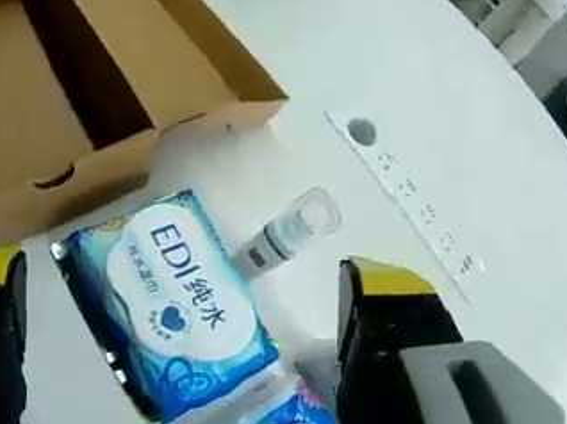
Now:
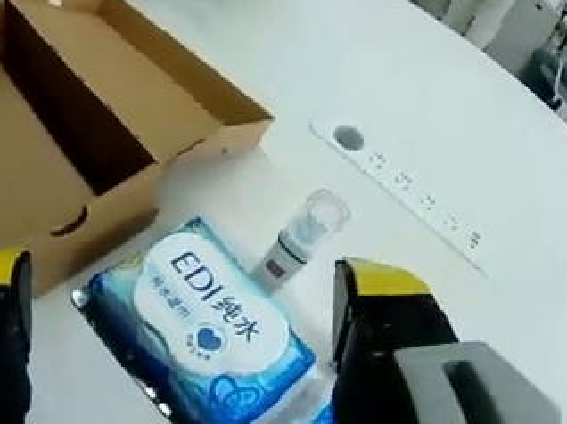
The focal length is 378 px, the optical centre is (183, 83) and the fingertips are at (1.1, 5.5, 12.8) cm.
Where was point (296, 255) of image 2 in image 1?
[280, 250]
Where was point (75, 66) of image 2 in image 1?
[91, 16]
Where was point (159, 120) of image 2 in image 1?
[168, 83]
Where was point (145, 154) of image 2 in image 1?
[145, 117]
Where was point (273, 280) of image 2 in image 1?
[254, 268]
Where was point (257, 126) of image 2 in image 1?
[269, 104]
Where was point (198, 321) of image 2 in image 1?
[166, 298]
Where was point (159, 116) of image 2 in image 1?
[169, 80]
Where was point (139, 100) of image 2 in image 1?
[152, 60]
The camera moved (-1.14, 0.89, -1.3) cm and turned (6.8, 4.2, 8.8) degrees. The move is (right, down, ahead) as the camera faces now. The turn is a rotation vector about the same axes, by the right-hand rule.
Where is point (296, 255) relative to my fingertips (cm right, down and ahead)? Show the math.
Same point in image 1: (280, 250)
Lens distortion: too large to triangulate
Estimated depth ≈ 21.9 cm
Right of the camera ≈ 7.4 cm
Down from the camera ≈ 11.2 cm
Offset = (right, down, depth) - fingertips = (7.4, 11.2, 21.9) - (1.1, 5.5, 12.8) = (6.3, 5.7, 9.1) cm
Would the fingertips close on that exact spot? no
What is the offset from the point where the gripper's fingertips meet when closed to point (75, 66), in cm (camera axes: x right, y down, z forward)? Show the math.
Same point in image 1: (91, 16)
Lens distortion: small
Without the rotation = (91, 16) rotated by (-6.8, -4.2, -8.8) degrees = (57, 77)
Parallax in x = 57 - 75 = -18 px
Pixels from centre = 57 - 183 = -126 px
Depth = (focal length × move right - pixels from centre × move ahead) / parallax = (378 × (-1.14) - (-126) × (-1.3)) / (-18) = (-430.92 - 163.8) / (-18) = -594.72 / (-18) = 33.0 cm
Right of the camera ≈ -9.7 cm
Down from the camera ≈ -1.5 cm
Offset = (right, down, depth) - fingertips = (-9.7, -1.5, 33.0) - (1.1, 5.5, 12.8) = (-10.8, -7.0, 20.2) cm
Would the fingertips close on that exact spot? no
